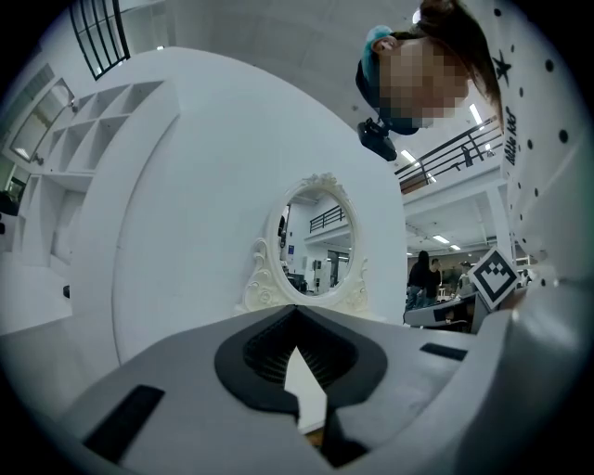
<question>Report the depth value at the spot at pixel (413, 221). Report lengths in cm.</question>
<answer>Depth: 304.5 cm.</answer>
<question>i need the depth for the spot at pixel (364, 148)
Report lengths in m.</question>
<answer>Somewhere near 1.028 m.</answer>
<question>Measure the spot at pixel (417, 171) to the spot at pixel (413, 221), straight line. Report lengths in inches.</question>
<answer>Around 50.1 in, point to point.</answer>
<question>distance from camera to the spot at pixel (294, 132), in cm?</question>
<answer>78.0 cm, roughly.</answer>
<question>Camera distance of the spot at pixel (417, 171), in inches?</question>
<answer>99.4 in from the camera.</answer>
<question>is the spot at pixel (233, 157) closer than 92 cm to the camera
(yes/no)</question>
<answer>yes</answer>
